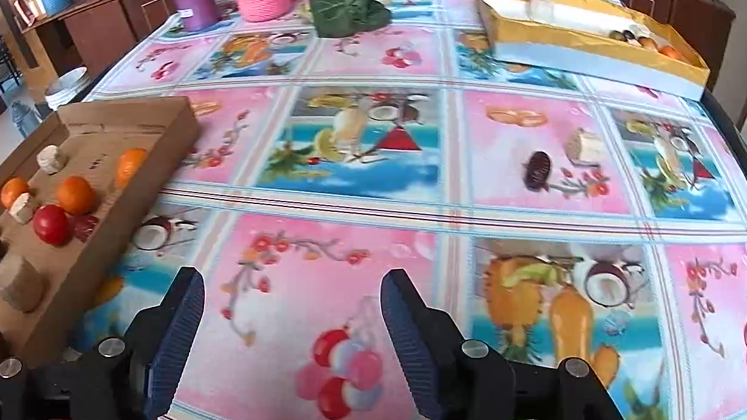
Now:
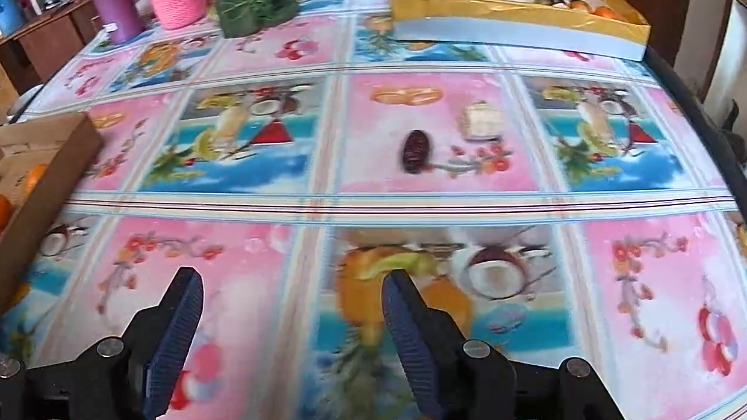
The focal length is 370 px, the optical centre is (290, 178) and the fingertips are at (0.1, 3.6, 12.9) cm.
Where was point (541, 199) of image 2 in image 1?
[634, 222]
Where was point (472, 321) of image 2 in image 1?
[592, 324]
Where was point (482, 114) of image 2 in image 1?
[589, 141]
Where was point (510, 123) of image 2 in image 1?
[606, 152]
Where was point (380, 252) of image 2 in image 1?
[517, 262]
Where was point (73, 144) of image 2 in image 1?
[174, 130]
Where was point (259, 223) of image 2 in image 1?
[401, 229]
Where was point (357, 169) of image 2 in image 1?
[486, 183]
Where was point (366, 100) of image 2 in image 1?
[482, 117]
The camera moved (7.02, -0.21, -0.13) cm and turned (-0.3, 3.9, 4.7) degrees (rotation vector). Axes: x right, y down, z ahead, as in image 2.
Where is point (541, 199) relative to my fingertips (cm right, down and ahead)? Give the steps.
Same point in image 1: (634, 222)
Lens distortion: too large to triangulate
Depth ≈ 17.6 cm
Right of the camera ≈ 14.3 cm
Down from the camera ≈ 1.2 cm
From the fingertips = (right, down, depth) − fingertips = (14.3, 1.2, 17.6) − (0.1, 3.6, 12.9) = (14.2, -2.4, 4.7) cm
Between the fingers? no
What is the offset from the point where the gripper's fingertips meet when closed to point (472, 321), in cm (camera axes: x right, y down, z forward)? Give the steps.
Same point in image 1: (592, 324)
Lens distortion: too large to triangulate
Depth ≈ 14.3 cm
Right of the camera ≈ 8.2 cm
Down from the camera ≈ 6.4 cm
From the fingertips = (right, down, depth) − fingertips = (8.2, 6.4, 14.3) − (0.1, 3.6, 12.9) = (8.1, 2.8, 1.4) cm
Between the fingers? no
